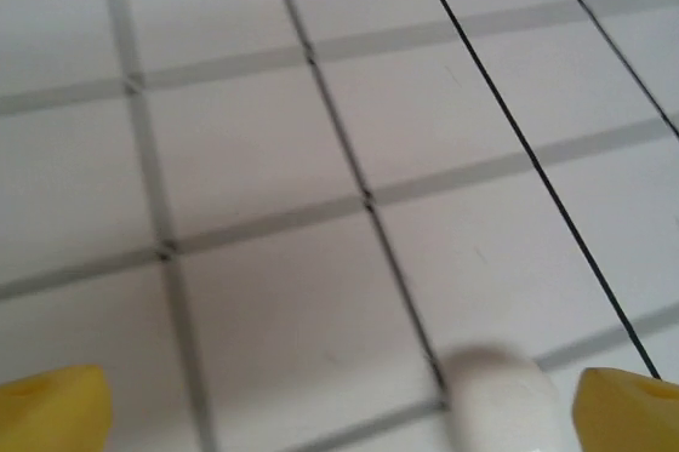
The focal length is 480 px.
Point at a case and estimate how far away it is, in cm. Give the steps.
Position in the image: (503, 415)
Opposite edges: (450, 420), (563, 410)
Apparent size = sqrt((563 - 450)^2 + (420 - 410)^2) = 113 px
Real size: about 5.1 cm
Distance from the camera = focal length * real size / apparent size = 480 * 5.1 / 113 = 21.7 cm
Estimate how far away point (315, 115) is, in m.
0.262
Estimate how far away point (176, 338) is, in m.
0.204
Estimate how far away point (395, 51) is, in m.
0.289
